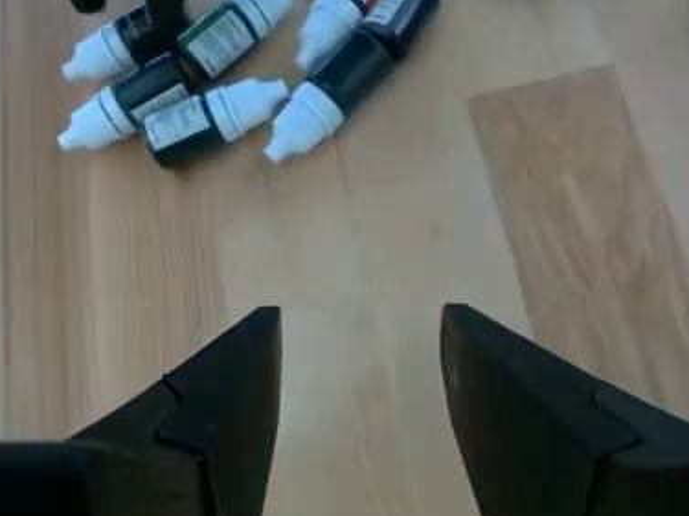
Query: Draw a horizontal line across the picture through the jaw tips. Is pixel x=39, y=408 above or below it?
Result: below
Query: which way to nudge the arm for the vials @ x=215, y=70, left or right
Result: left
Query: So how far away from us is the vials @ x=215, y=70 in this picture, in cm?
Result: 19.8
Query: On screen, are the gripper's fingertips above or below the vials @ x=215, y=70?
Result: below
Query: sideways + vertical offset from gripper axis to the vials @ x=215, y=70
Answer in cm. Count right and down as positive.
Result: [-4.2, -3.8]
